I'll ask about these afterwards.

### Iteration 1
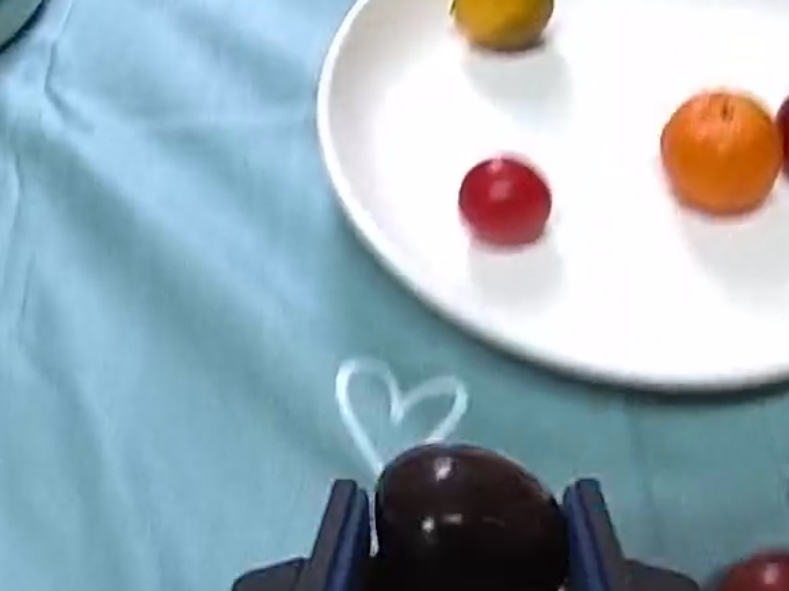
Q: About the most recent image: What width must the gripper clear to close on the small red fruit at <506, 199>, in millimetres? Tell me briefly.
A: 31 millimeters or so.

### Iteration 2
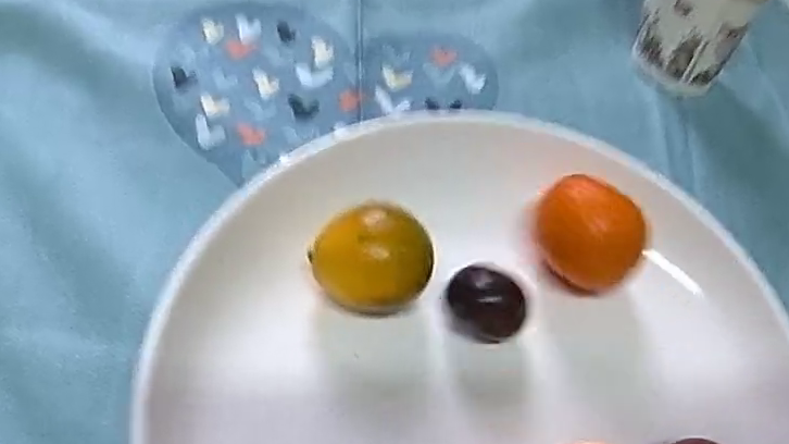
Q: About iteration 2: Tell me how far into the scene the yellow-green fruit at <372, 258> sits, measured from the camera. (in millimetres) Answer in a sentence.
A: It's 222 millimeters away.
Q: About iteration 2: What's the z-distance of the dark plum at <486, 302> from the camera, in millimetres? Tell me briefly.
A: 230 millimeters or so.
